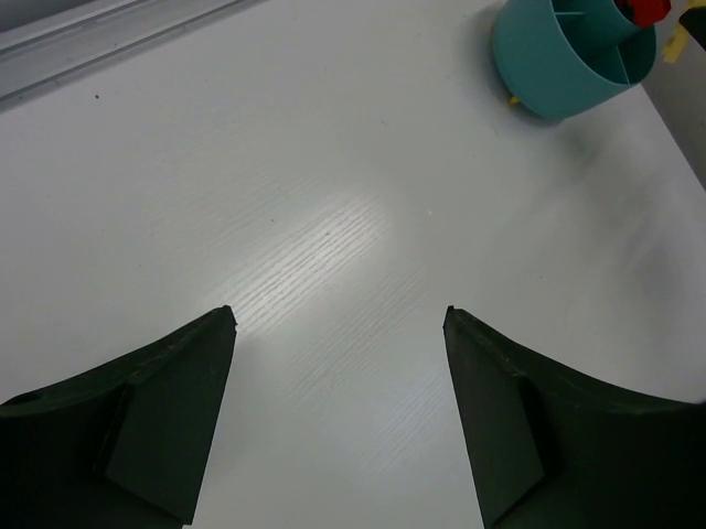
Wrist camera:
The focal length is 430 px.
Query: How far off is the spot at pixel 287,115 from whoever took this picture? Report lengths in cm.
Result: 36.5 centimeters
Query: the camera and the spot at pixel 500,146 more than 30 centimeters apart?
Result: yes
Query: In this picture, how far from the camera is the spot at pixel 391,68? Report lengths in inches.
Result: 16.3 inches
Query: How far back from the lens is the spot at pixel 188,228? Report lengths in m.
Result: 0.319 meters
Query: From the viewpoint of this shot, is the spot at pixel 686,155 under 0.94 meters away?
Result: yes
